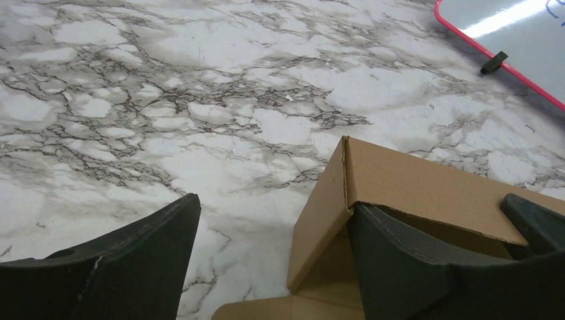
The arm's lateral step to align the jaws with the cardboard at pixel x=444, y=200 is 8.4 centimeters right.
